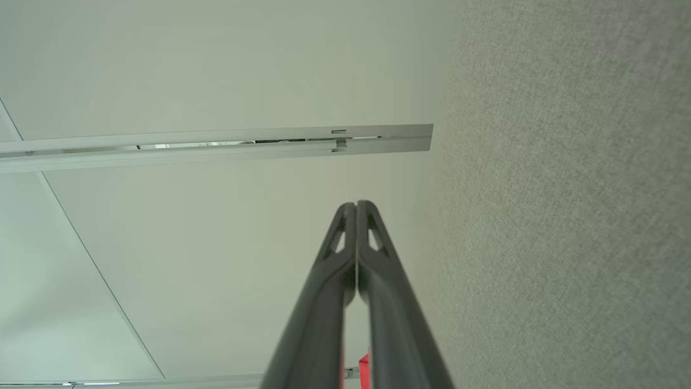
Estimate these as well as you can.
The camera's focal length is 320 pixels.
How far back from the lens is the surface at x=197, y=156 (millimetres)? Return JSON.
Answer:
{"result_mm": 747}
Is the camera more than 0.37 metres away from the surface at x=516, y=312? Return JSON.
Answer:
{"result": false}
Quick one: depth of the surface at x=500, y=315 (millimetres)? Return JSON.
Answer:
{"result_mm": 243}
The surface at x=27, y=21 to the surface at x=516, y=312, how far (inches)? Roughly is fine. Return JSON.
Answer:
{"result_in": 39}
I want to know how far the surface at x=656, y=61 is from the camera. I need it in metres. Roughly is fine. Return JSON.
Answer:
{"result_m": 0.12}
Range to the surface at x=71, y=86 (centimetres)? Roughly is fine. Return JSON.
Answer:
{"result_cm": 69}
